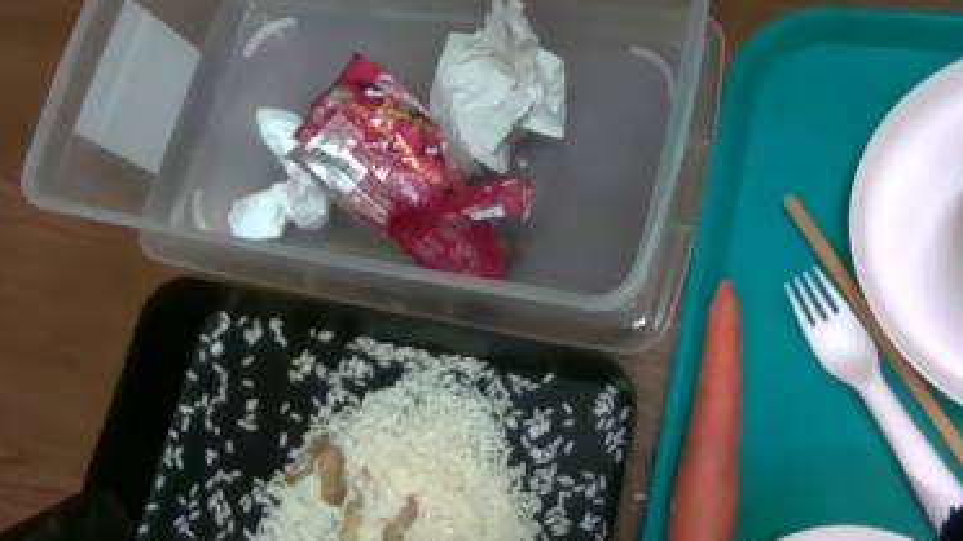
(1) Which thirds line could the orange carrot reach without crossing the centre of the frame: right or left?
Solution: Right
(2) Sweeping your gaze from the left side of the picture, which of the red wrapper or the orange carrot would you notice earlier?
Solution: The red wrapper
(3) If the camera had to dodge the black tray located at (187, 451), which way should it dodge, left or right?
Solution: Right
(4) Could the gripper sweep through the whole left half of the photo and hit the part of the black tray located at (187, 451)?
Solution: Yes
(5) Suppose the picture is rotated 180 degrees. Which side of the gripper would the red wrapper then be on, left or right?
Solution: Right
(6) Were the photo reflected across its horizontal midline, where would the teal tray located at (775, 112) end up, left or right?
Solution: Right
